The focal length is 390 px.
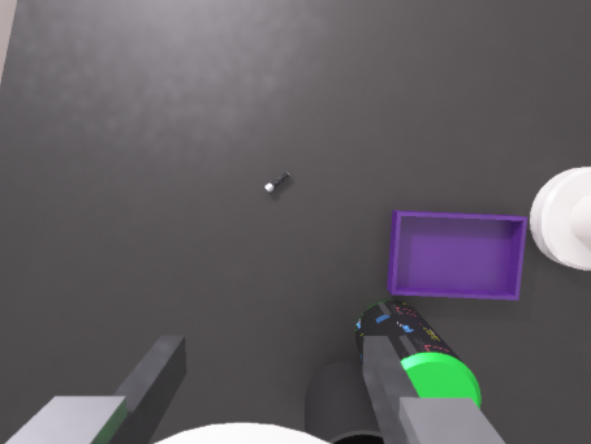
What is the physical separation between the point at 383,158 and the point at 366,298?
131 millimetres

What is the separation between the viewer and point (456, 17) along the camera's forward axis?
1.113 ft

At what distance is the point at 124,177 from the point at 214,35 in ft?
0.494

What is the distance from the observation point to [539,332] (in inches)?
14.30

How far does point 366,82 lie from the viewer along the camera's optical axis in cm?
34.6

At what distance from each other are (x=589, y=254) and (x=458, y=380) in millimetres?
191

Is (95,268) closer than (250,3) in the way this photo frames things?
No

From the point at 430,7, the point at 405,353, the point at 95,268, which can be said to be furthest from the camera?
the point at 95,268

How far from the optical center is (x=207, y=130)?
353 millimetres

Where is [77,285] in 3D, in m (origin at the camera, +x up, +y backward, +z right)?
(-0.061, -0.368, -0.208)

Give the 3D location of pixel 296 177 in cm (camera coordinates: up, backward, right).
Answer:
(4.0, -35.5, 0.0)

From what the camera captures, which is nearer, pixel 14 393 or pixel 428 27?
pixel 428 27

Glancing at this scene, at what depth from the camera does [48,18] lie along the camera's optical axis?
0.347 metres

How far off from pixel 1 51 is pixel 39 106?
19.2 cm

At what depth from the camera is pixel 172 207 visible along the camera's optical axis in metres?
0.360

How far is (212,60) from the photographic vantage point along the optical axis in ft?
1.138

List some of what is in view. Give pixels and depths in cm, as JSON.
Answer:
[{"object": "tray", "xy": [456, 254], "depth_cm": 35.5}, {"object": "can", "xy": [418, 350], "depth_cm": 25.0}, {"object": "mug", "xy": [346, 416], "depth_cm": 28.3}, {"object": "bolt", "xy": [276, 182], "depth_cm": 34.9}]

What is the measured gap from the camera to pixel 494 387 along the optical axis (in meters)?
0.369
